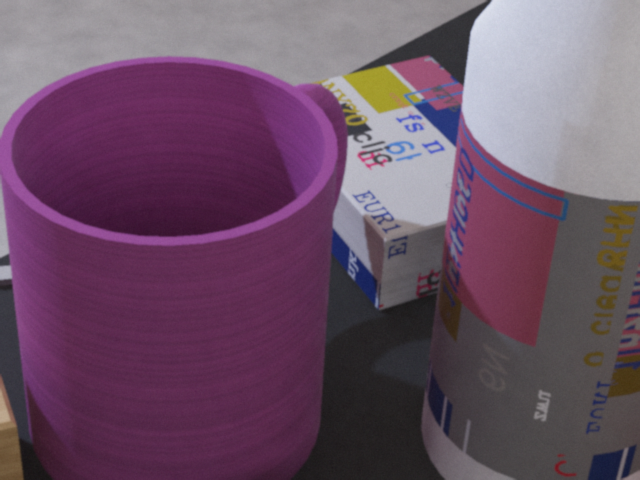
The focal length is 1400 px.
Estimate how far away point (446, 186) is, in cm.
43.7
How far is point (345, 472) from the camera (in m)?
0.378
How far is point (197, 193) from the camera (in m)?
0.394
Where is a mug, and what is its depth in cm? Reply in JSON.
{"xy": [172, 311], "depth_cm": 31.8}
